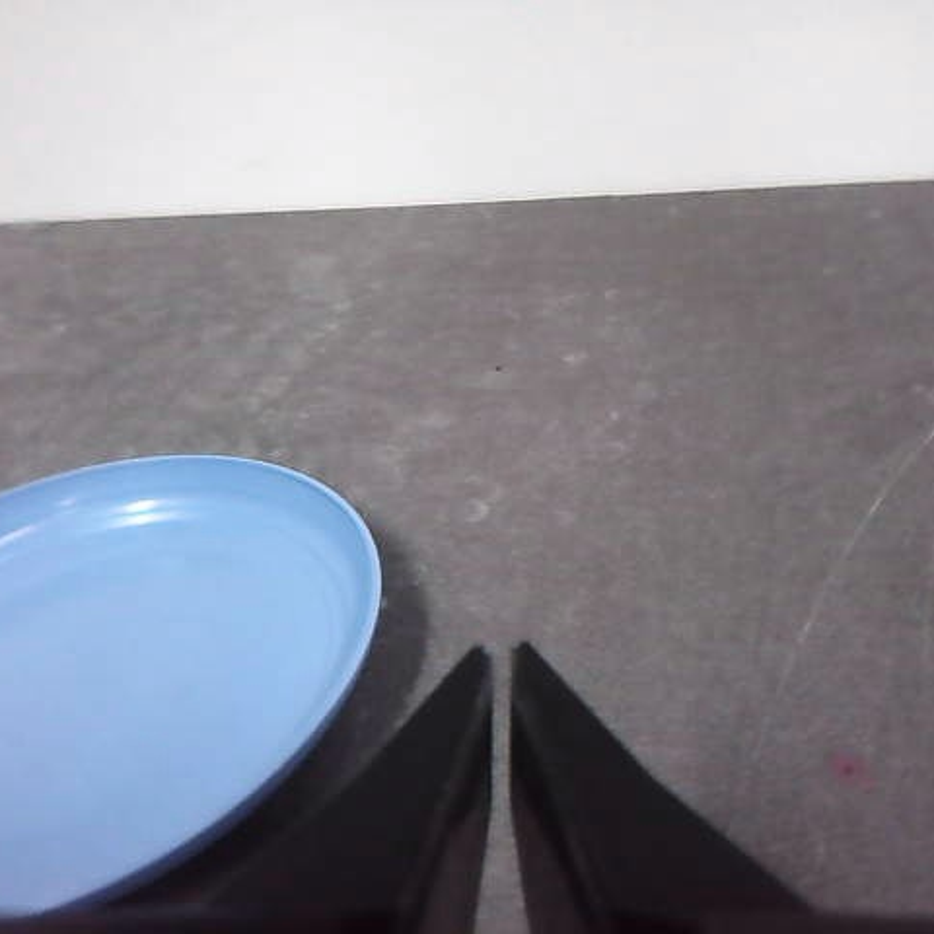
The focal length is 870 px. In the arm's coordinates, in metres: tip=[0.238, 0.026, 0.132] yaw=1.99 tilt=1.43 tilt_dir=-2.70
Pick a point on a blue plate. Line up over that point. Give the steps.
Blue plate: at (92, 670)
Where the gripper would land: below the image
Gap right in the image ≈ -0.151 m
Gap up in the image ≈ 0.131 m
Image right, in the arm's axes = (cos(yaw), sin(yaw)) = (cos(1.99), sin(1.99)) = (-0.407, 0.913)
Image up, in the arm's axes = (-sin(yaw), cos(yaw)) = (-0.913, -0.407)
Move = gap right * image right + gap up * image up = -0.151 * (-0.407, 0.913) + 0.131 * (-0.913, -0.407) = (-0.058, -0.191) m
Goal = tip + move = (0.238, 0.026) + (-0.058, -0.191) = (0.180, -0.165) m
Distance to move = sqrt((-0.058)^2 + (-0.191)^2) = 0.200 m
Already lined up (within 0.02 m)? 0.200 >= 0.02, so no
